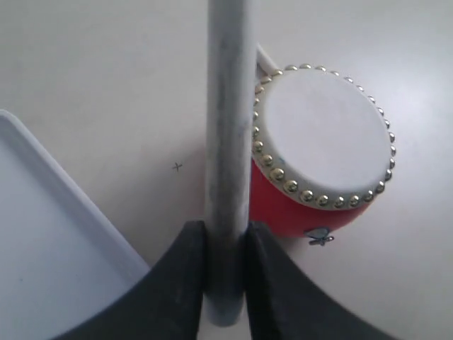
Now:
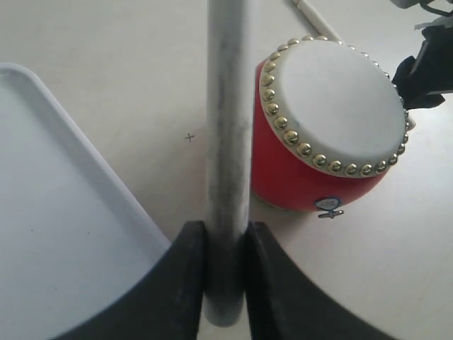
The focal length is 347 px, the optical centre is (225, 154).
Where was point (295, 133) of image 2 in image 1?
[281, 171]
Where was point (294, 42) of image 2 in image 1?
[277, 73]
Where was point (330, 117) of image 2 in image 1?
[315, 150]
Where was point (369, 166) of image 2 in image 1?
[356, 198]
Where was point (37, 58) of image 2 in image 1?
[19, 97]
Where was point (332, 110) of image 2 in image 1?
[316, 143]
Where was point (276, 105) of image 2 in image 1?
[260, 143]
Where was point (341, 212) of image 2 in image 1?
[331, 238]
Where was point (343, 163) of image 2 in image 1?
[330, 198]
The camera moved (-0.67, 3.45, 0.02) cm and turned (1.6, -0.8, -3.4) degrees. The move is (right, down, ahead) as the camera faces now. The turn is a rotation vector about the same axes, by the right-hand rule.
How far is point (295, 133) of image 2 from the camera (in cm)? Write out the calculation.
Match in image 1: (281, 171)
Lens distortion: small
Corrected for the turn = (281, 171) rotated by (-1.6, 0.8, 3.4) degrees = (285, 184)
Parallax in y = 184 - 133 = 51 px
Pixels from centre = 184 - 154 = 30 px
Depth = (focal length · move down - pixels from centre · move ahead) / parallax = (347 · 3.45 - 30 · 0.02) / 51 = (1197.15 - 0.6) / 51 = 1196.55 / 51 = 23.5 cm
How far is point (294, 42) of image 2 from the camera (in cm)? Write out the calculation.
Match in image 1: (277, 73)
Lens distortion: small
Corrected for the turn = (277, 73) rotated by (-1.6, 0.8, 3.4) degrees = (286, 86)
Parallax in y = 86 - 42 = 44 px
Pixels from centre = 86 - 154 = -68 px
Depth = (focal length · move down - pixels from centre · move ahead) / parallax = (347 · 3.45 - (-68) · 0.02) / 44 = (1197.15 - (-1.36)) / 44 = 1198.51 / 44 = 27.2 cm
